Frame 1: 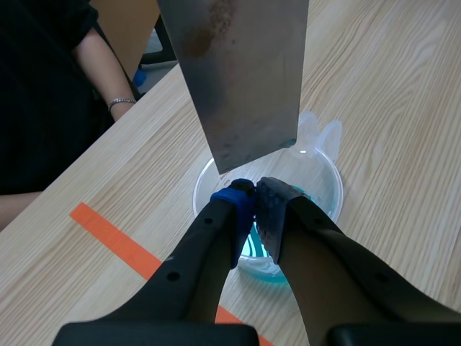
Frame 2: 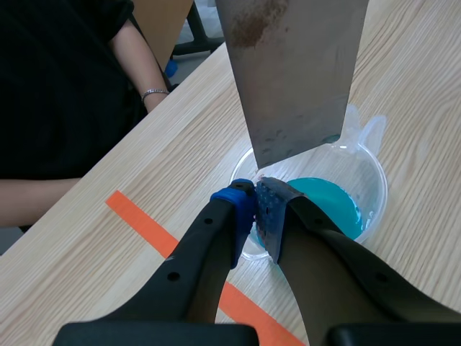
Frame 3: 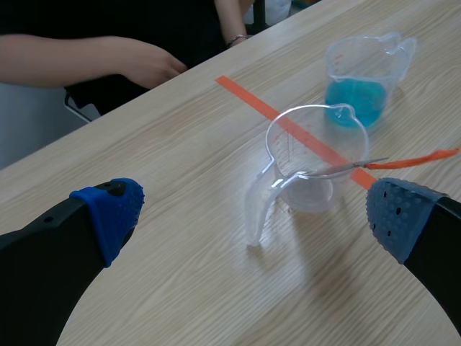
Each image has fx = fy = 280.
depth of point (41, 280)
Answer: Roughly 6.8 cm
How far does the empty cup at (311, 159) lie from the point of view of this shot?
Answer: Roughly 35.8 cm
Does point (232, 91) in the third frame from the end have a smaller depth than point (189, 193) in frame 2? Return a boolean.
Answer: True
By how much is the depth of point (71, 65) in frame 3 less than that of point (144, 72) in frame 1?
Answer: 122.8 cm
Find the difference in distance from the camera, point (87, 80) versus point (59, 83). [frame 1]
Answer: Roughly 7.8 cm
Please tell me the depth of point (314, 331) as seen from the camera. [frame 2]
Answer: Roughly 8.9 cm
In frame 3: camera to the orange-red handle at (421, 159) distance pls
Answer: Roughly 33.3 cm
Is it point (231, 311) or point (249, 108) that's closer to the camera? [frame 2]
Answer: Point (249, 108)
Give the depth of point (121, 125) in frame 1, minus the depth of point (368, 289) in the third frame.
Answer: 12.5 cm
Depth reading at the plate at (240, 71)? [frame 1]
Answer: Roughly 9.4 cm
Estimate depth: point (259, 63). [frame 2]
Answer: Roughly 8.6 cm
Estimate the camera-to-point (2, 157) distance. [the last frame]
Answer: Roughly 61.9 cm
